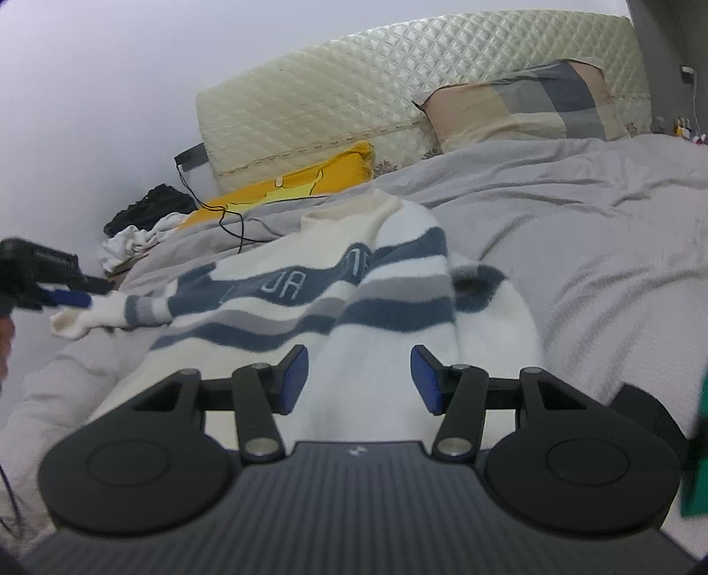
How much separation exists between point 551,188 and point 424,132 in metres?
0.622

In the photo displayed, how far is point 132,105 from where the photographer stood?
43.52 inches

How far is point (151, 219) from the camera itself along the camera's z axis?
3.662 feet

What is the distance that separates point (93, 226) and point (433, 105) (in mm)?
1367

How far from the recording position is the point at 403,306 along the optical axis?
29.3 centimetres

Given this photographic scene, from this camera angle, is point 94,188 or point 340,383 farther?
point 94,188

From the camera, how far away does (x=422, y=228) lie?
435 mm

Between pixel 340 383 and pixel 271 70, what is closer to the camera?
pixel 340 383

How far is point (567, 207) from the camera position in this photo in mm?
444

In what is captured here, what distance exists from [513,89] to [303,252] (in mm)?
836

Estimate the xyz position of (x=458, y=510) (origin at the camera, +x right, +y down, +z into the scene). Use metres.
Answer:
(0.015, 0.037, 0.039)

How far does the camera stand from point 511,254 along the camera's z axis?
1.210 feet

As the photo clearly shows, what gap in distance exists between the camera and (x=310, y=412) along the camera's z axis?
0.227 meters

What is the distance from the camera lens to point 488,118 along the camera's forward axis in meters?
0.817

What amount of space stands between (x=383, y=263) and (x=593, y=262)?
0.246 meters

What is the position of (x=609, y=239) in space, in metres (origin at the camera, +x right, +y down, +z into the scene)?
(0.324, -0.046, 0.330)

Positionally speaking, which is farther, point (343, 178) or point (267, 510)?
point (343, 178)
